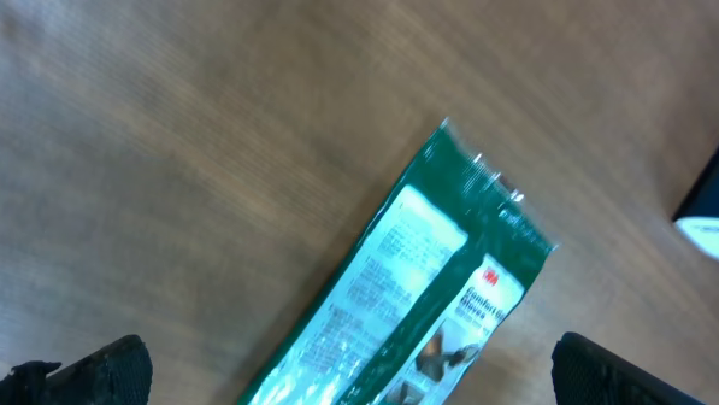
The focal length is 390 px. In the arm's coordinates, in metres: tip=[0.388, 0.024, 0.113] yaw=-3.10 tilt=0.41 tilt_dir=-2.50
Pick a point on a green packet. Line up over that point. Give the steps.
Green packet: pixel (434, 276)
Going straight down, the gripper lands at: (273, 230)
Gap right in the picture ≈ 0.091 m
Gap up in the picture ≈ -0.032 m
Picture right, in the arm's axes = (cos(yaw), sin(yaw)) = (cos(-3.10), sin(-3.10)) = (-0.999, -0.042)
Picture up, in the arm's axes = (-sin(yaw), cos(yaw)) = (0.042, -0.999)
Move = gap right · picture right + gap up · picture up = 0.091 · (-0.999, -0.042) + (-0.032) · (0.042, -0.999) = (-0.092, 0.028) m
New position = tip + move = (0.388, 0.024) + (-0.092, 0.028) = (0.296, 0.052) m
Distance to move = √((-0.092)² + 0.028²) = 0.096 m
Lined up to begin with (within 0.02 m)? 0.096 ≥ 0.02, so no
